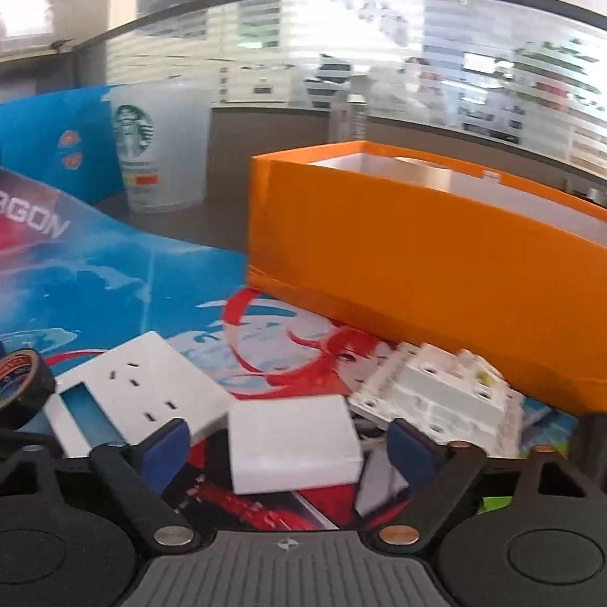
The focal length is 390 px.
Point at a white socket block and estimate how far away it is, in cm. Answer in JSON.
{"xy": [298, 442], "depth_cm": 13.2}
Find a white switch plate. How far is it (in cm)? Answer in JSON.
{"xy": [140, 382], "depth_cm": 19.1}
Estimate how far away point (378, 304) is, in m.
0.23
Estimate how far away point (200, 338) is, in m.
0.24
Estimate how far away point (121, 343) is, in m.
0.23
